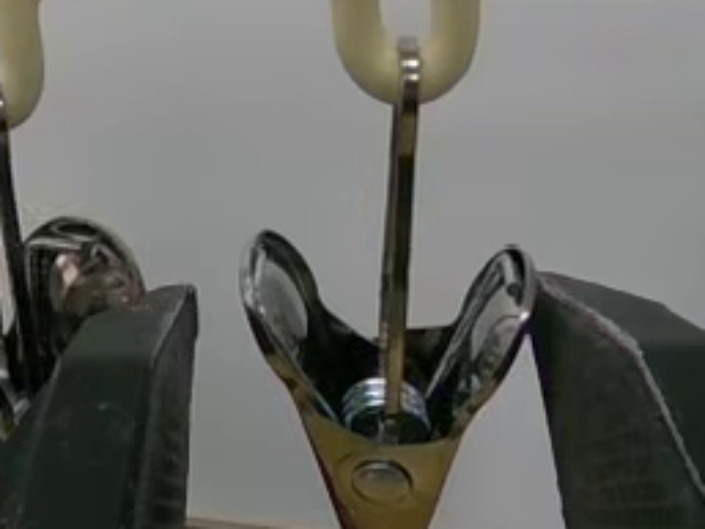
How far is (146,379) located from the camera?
0.079m

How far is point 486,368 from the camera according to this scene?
11.6 cm

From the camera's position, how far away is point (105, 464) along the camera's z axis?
7.1 centimetres

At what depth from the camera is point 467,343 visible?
0.117 metres

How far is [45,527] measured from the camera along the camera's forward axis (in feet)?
0.216

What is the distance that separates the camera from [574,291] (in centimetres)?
10.2
